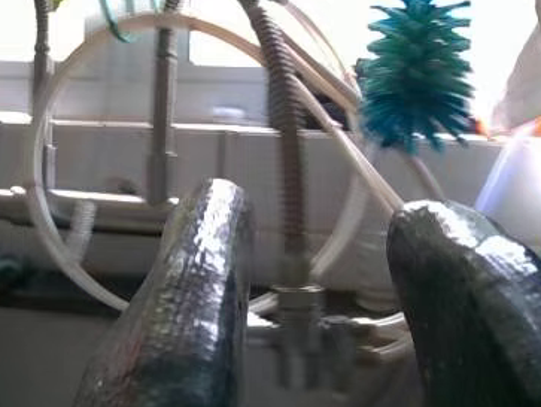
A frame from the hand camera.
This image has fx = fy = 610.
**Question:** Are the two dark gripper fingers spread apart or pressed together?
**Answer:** The two fingers are spread apart with a wide gap between them.

**Question:** how far is the faucet hoses at <285, 109> from the surface at <333, 79> in real life
(Unit: inches)
**Answer:** About 1.5 inches.

**Question:** How far does the surface at <169, 33> sit from the surface at <353, 213> (inches)?
**Answer:** About 7.4 inches.

**Question:** The surface at <353, 213> — depth (inches)?
**Answer:** About 17.5 inches.

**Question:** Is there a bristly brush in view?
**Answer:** Yes, a bristly brush is at the upper right.

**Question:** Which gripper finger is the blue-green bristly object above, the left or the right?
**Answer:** The right one

